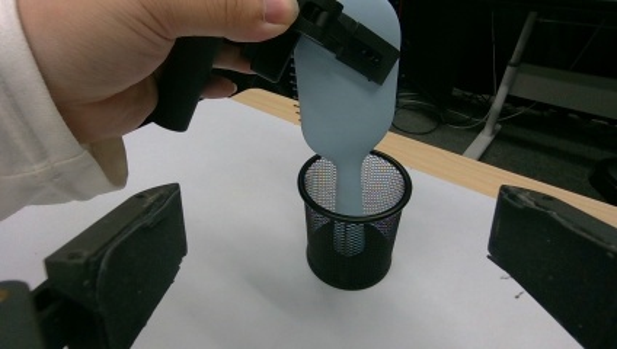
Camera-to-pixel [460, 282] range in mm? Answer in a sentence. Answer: The camera sees pixel [460, 282] at a depth of 285 millimetres.
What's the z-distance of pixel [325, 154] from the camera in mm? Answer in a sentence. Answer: The camera sees pixel [325, 154] at a depth of 242 millimetres.
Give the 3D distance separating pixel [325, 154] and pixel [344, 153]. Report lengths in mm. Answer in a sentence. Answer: The vector from pixel [325, 154] to pixel [344, 153] has a length of 15 millimetres.
